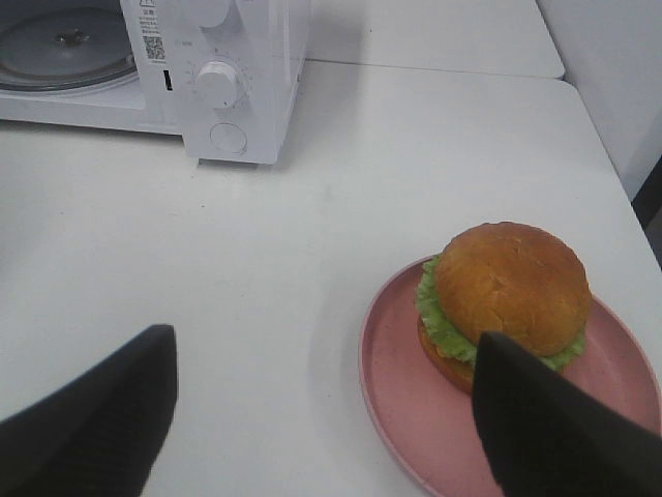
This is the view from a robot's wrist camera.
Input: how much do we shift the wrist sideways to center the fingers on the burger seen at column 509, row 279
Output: 11.0cm right.
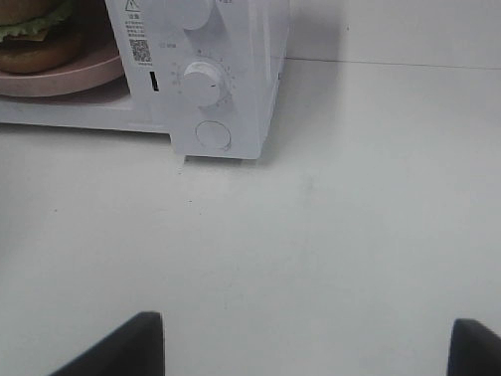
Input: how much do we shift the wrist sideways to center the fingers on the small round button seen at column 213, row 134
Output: 9.0cm left.
